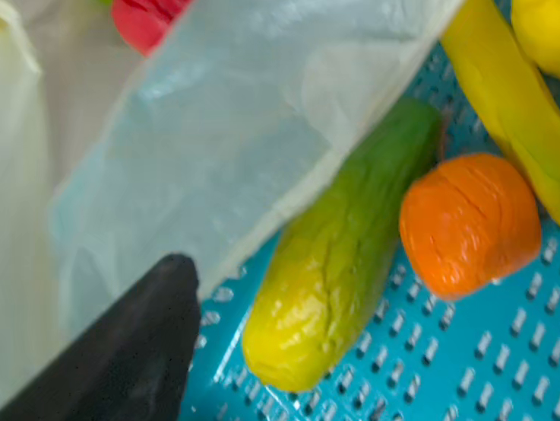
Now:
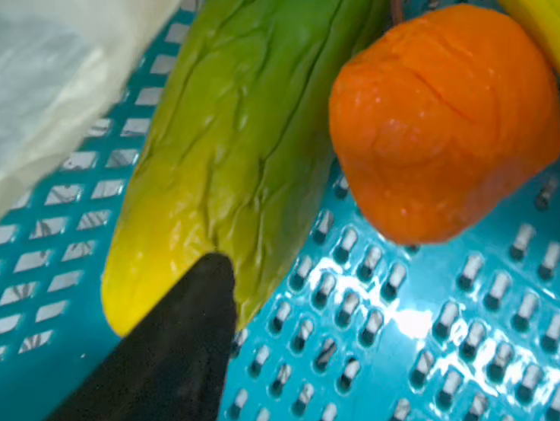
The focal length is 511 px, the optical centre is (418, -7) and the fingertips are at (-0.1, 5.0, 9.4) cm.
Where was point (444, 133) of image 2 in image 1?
[472, 222]
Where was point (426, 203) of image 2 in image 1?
[461, 263]
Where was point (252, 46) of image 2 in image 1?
[357, 171]
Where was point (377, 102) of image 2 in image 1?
[435, 203]
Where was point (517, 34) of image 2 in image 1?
[512, 170]
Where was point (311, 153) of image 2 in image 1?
[385, 243]
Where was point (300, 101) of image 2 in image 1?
[383, 207]
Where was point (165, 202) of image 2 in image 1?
[299, 265]
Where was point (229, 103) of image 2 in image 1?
[342, 205]
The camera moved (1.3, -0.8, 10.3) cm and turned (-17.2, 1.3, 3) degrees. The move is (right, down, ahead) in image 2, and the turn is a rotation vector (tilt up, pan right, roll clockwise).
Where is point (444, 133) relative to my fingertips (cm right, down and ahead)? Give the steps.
Match in image 1: (472, 222)
Lens distortion: small, but non-square pixels can throw off triangulation
Depth ≈ 10.3 cm
Right of the camera ≈ 0.5 cm
Down from the camera ≈ 2.6 cm
Offset = (right, down, depth) − fingertips = (0.5, 2.6, 10.3) − (-0.1, 5.0, 9.4) = (0.6, -2.4, 0.9) cm
Between the fingers? no
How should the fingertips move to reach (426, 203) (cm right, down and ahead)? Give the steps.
Match in image 1: (461, 263)
Lens distortion: small, but non-square pixels can throw off triangulation
Depth ≈ 10.4 cm
Right of the camera ≈ 0.2 cm
Down from the camera ≈ 4.0 cm
Offset = (right, down, depth) − fingertips = (0.2, 4.0, 10.4) − (-0.1, 5.0, 9.4) = (0.3, -1.0, 1.0) cm
Between the fingers? maybe
